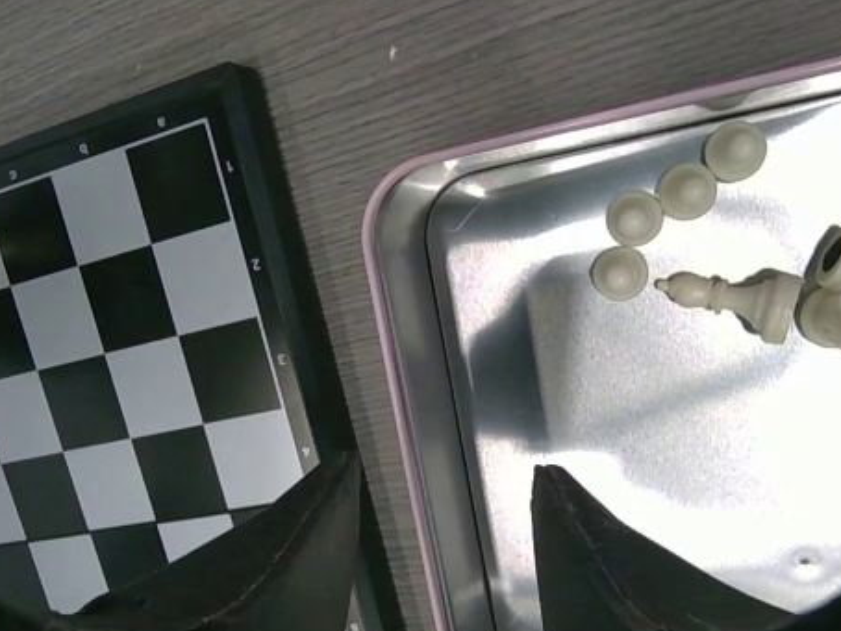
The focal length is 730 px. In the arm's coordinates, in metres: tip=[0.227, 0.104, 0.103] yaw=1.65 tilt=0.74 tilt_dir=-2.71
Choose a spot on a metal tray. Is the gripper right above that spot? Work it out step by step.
Metal tray: at (806, 474)
Going straight down, the gripper lands at: (529, 399)
Error right in the image: about 0.084 m
Error up in the image: about -0.018 m
Image right, in the arm's axes = (cos(yaw), sin(yaw)) = (cos(1.65), sin(1.65)) = (-0.079, 0.997)
Image up, in the arm's axes = (-sin(yaw), cos(yaw)) = (-0.997, -0.079)
Move = error right * image right + error up * image up = 0.084 * (-0.079, 0.997) + (-0.018) * (-0.997, -0.079) = (0.011, 0.085) m
New position = tip + move = (0.227, 0.104) + (0.011, 0.085) = (0.238, 0.189) m
Distance to move = sqrt(0.011^2 + 0.085^2) = 0.086 m
Lined up (within 0.02 m)? 0.086 >= 0.02, so no
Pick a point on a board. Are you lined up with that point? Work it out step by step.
Board: at (110, 415)
Going straight down, the gripper lands at: (529, 399)
Error right in the image: about -0.149 m
Error up in the image: about -0.013 m
Image right, in the arm's axes = (cos(yaw), sin(yaw)) = (cos(1.65), sin(1.65)) = (-0.079, 0.997)
Image up, in the arm's axes = (-sin(yaw), cos(yaw)) = (-0.997, -0.079)
Move = error right * image right + error up * image up = -0.149 * (-0.079, 0.997) + (-0.013) * (-0.997, -0.079) = (0.025, -0.148) m
New position = tip + move = (0.227, 0.104) + (0.025, -0.148) = (0.252, -0.044) m
Distance to move = sqrt(0.025^2 + (-0.148)^2) = 0.150 m
Lined up (within 0.02 m)? 0.150 >= 0.02, so no
